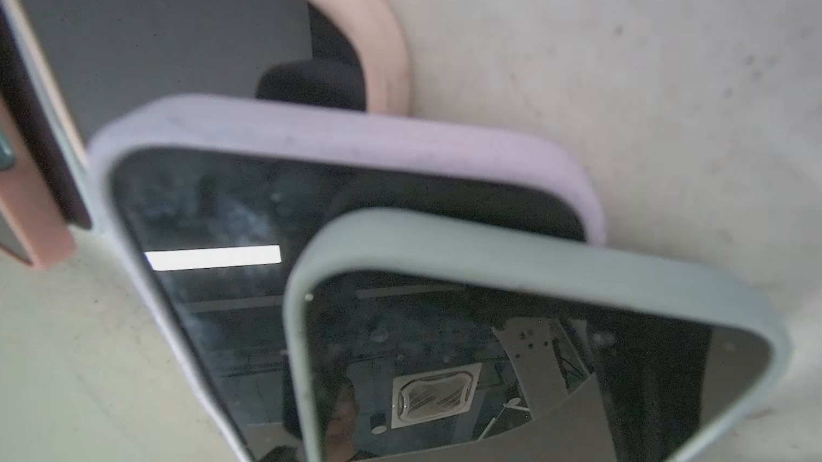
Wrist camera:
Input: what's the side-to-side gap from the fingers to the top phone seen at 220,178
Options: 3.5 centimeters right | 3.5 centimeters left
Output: 3.5 centimeters left
